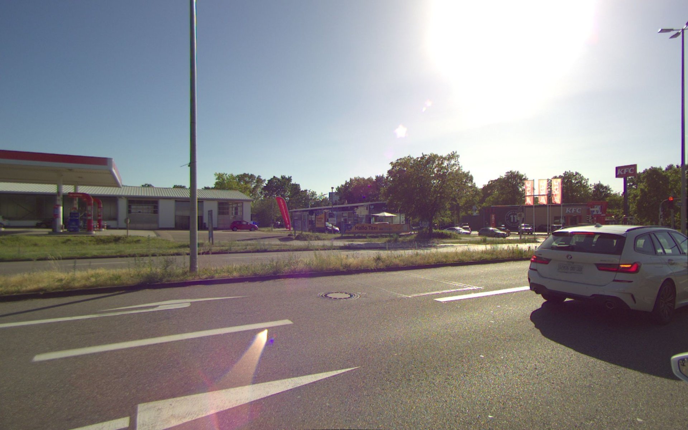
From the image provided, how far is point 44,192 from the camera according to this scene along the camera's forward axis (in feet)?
145

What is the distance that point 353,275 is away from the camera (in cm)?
952

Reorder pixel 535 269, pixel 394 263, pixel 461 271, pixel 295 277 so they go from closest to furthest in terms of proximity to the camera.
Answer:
pixel 535 269
pixel 295 277
pixel 461 271
pixel 394 263

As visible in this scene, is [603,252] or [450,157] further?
[450,157]

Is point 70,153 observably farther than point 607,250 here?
Yes

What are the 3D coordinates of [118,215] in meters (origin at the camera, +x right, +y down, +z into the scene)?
(-31.31, -0.33, 48.30)

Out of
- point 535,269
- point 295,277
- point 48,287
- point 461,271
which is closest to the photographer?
point 535,269

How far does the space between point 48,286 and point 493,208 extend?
272 feet

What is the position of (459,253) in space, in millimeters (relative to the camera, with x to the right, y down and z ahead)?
(4045, 1231, 12620)

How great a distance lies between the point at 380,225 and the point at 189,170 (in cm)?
3088

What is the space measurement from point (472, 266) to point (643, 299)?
6.07 m

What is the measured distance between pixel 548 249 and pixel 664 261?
1.70 meters

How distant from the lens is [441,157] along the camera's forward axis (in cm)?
3535

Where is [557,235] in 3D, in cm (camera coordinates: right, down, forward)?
(343, 27, 575)

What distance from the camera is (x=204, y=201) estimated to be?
54.0 metres

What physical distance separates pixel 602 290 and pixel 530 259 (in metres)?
1.21

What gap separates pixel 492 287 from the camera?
779 centimetres

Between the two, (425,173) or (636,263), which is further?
(425,173)

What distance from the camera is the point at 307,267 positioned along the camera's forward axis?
375 inches

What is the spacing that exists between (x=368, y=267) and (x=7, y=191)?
53.1 meters

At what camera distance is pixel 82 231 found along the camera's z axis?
29.9 meters

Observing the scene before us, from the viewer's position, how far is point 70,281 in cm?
685

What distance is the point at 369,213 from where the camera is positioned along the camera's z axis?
160 feet
